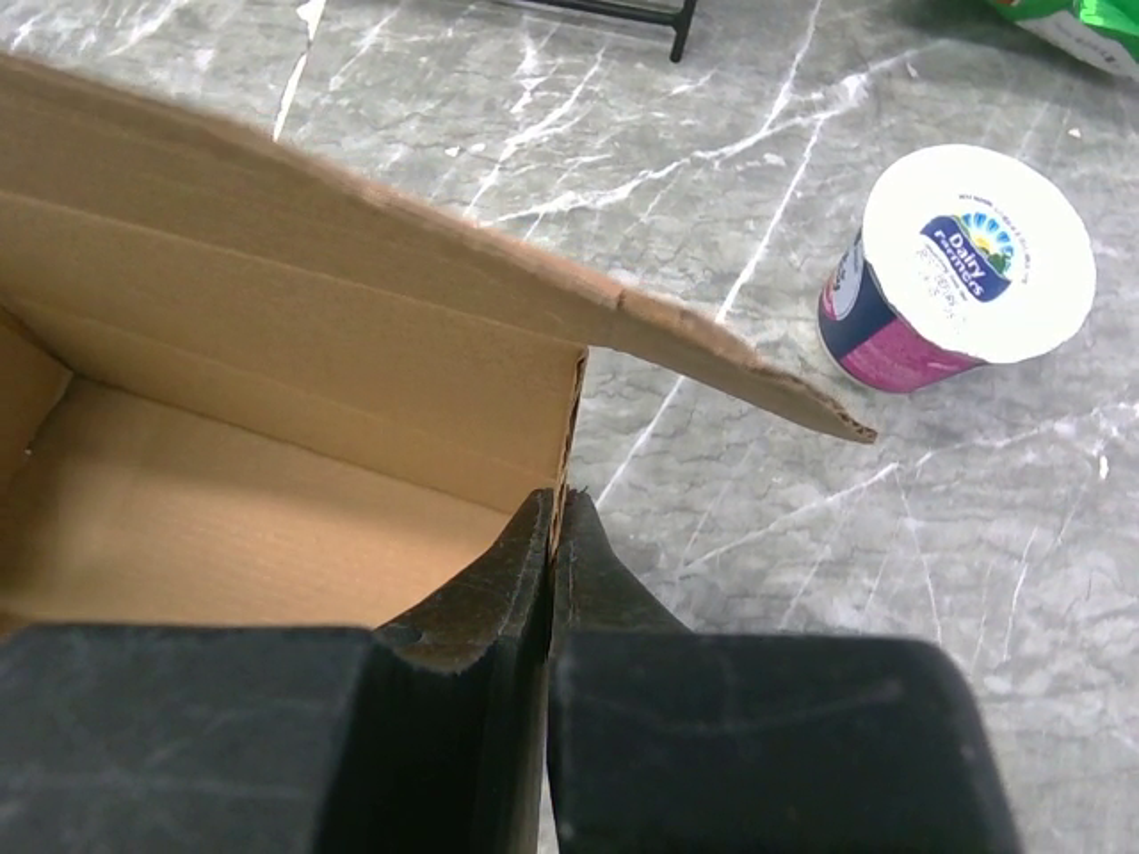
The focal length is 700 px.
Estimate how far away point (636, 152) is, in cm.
28.5
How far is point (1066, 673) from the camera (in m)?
0.242
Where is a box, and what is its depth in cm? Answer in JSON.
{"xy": [290, 386], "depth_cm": 18.8}
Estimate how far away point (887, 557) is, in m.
0.248
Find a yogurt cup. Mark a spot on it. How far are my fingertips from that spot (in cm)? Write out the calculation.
Where the fingertips would meet: pixel (557, 510), depth ~ 14.9 cm
Yogurt cup: pixel (967, 271), depth ~ 21.0 cm
Ahead = object depth - fingertip depth = 21.0 - 14.9 = 6.1 cm
Right of the fingertips ~ 12.2 cm
Down from the fingertips ~ -6.4 cm
Distance = sqrt(ahead**2 + right**2 + down**2) = sqrt(6.1**2 + 12.2**2 + (-6.4)**2) = 15.1 cm
